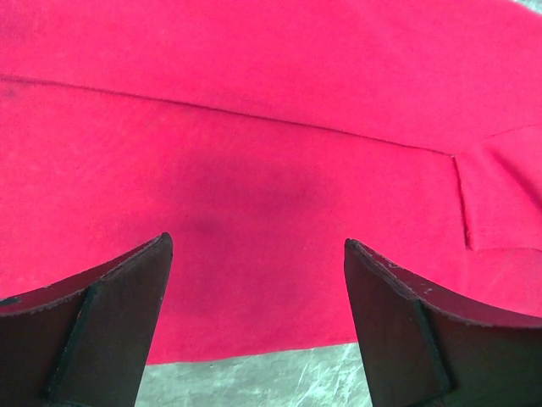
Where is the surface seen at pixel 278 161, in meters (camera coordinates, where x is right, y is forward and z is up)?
(0.006, 0.250, 0.033)

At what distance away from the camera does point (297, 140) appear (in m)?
0.251

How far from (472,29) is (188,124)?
0.252 metres

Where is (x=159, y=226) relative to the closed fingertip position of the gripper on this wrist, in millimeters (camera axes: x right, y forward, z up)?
(-72, 84, 3)

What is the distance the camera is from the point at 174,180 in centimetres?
22.9

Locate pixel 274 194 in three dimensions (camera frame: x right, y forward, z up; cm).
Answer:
(0.4, 25.4, 0.8)

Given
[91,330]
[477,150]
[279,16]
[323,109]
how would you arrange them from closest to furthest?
[91,330] < [279,16] < [323,109] < [477,150]

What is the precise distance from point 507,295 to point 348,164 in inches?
10.13

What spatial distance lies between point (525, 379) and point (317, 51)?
236 millimetres

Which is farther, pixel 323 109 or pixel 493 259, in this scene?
pixel 493 259

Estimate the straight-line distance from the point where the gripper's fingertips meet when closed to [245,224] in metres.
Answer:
0.104

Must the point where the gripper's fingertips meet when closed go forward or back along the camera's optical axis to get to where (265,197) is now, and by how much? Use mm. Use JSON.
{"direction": "forward", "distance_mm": 103}

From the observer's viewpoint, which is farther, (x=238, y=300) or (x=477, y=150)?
(x=477, y=150)

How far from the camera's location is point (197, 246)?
0.801ft

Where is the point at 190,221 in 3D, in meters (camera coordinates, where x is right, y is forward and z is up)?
(-0.057, 0.239, -0.012)

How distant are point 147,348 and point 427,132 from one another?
0.877ft

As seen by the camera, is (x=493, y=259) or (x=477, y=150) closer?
(x=477, y=150)

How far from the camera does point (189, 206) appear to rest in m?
0.236

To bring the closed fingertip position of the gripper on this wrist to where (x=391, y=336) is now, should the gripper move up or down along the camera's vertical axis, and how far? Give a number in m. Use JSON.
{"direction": "down", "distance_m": 0.018}

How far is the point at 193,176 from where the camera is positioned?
0.233 m

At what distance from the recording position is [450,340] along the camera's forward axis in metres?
0.061

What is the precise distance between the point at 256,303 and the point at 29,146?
0.627 feet

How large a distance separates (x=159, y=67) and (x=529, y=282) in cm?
43.3

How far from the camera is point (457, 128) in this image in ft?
0.956

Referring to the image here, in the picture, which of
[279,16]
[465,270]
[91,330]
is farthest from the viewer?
[465,270]

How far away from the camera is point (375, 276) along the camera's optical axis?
10.5 centimetres

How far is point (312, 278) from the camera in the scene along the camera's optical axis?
28.0 centimetres
